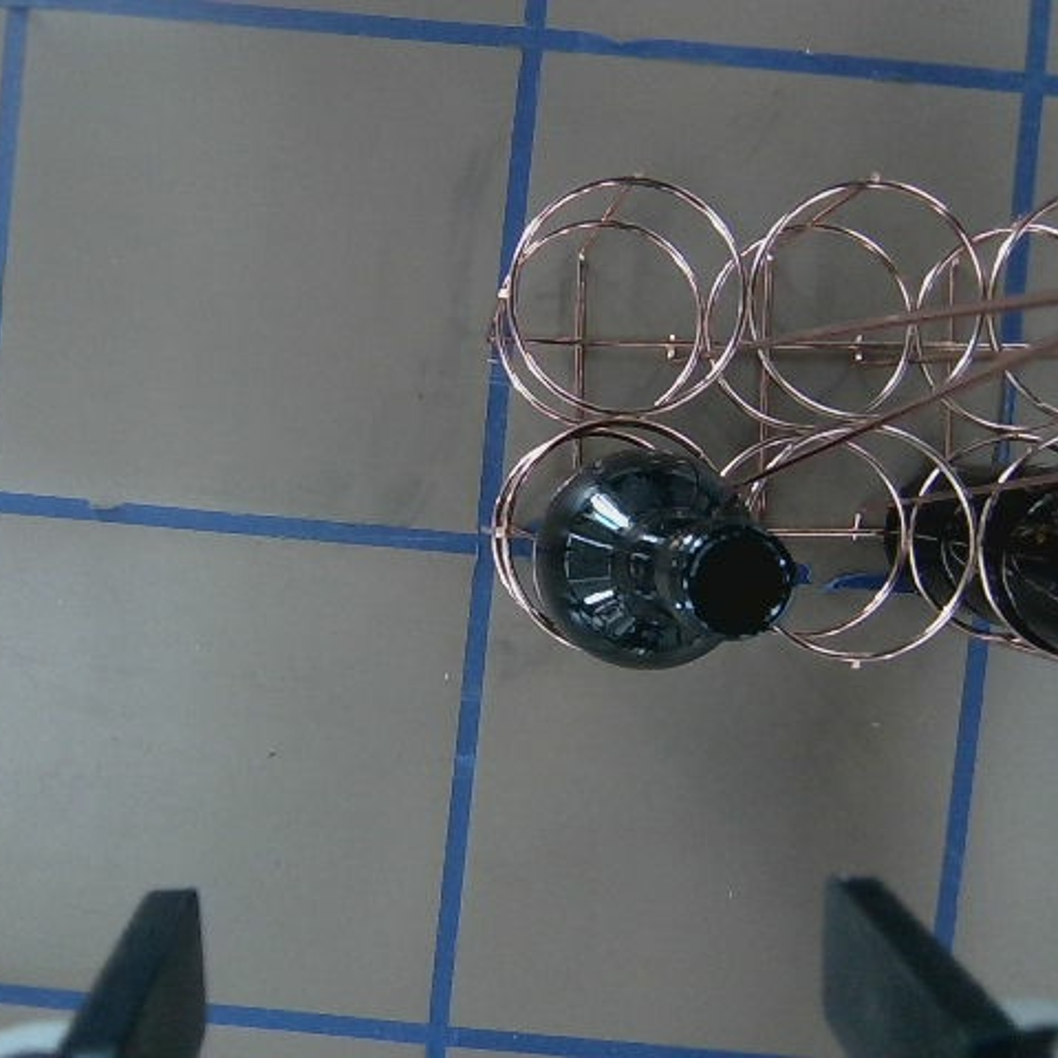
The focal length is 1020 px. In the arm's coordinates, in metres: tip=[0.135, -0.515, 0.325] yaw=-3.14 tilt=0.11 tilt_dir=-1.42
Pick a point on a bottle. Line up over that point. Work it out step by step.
Bottle: pixel (657, 567)
Spot straight below the gripper: (470, 661)
Error right in the image ≈ 0.045 m
Error up in the image ≈ 0.050 m
Image right, in the arm's axes = (cos(yaw), sin(yaw)) = (cos(-3.14), sin(-3.14)) = (-1.000, -0.002)
Image up, in the arm's axes = (-sin(yaw), cos(yaw)) = (0.002, -1.000)
Move = error right · image right + error up · image up = 0.045 · (-1.000, -0.002) + 0.050 · (0.002, -1.000) = (-0.045, -0.050) m
Goal = tip + move = (0.135, -0.515) + (-0.045, -0.050) = (0.090, -0.565) m
Length of the move = √((-0.045)² + (-0.050)²) = 0.067 m
Lined up already (within 0.02 m)? 0.067 ≥ 0.02, so no
